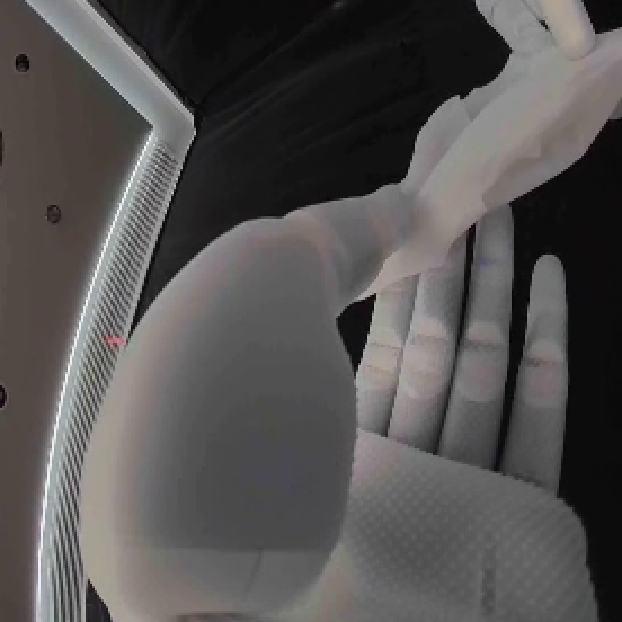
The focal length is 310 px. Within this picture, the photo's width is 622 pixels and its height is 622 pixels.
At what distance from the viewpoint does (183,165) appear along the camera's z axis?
5.103ft

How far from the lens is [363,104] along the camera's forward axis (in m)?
0.858

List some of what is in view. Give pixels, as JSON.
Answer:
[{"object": "mask", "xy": [541, 129]}]

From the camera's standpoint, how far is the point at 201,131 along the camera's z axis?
5.144 feet

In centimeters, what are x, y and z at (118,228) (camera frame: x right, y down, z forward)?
(-93.2, -30.5, 127.5)

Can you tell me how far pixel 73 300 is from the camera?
1.106m

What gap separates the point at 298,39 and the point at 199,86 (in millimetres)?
647

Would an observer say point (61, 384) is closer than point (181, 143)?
Yes

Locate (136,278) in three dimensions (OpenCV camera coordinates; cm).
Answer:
(-85.3, -11.8, 134.0)

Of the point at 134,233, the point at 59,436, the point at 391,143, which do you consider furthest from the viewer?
the point at 134,233

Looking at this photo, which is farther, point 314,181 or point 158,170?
point 158,170

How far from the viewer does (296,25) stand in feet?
3.630

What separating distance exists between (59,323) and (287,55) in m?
1.384

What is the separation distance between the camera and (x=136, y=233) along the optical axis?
134.8 cm

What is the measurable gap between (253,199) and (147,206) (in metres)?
0.727

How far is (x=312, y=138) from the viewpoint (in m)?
0.961

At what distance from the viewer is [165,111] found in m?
1.439

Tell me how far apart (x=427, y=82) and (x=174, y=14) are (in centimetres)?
119.3
